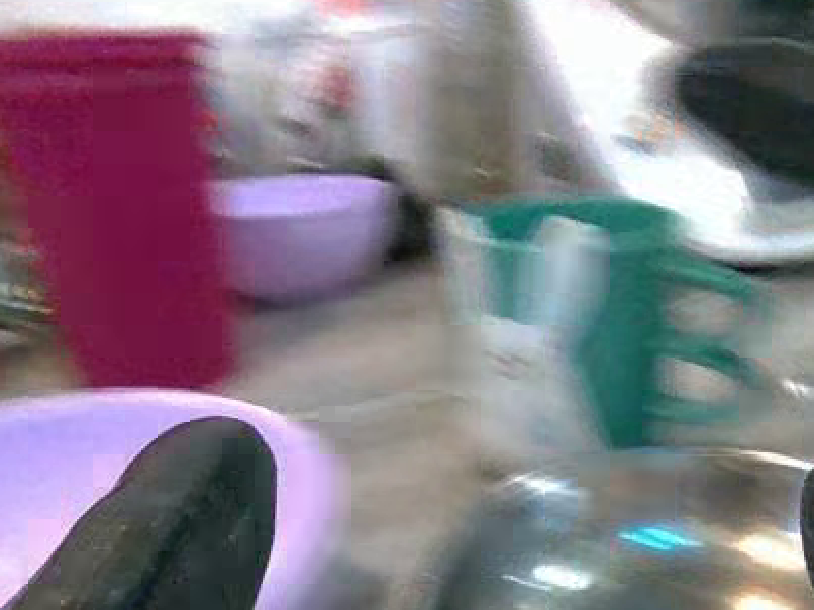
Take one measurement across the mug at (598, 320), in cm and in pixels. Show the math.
Real size ≈ 9.6 cm
Edges: (462, 340), (762, 296)
Apparent size = √((762 − 462)² + (340 − 296)²) = 303 px
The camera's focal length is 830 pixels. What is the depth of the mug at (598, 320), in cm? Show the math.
Distance = focal length × real size / apparent size = 830 × 9.6 / 303 = 26.3 cm
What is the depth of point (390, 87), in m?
0.601
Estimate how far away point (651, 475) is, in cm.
24.0
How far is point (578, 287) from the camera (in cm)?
24.5
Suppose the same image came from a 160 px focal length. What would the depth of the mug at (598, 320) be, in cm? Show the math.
Distance = focal length × real size / apparent size = 160 × 9.6 / 303 = 5.1 cm
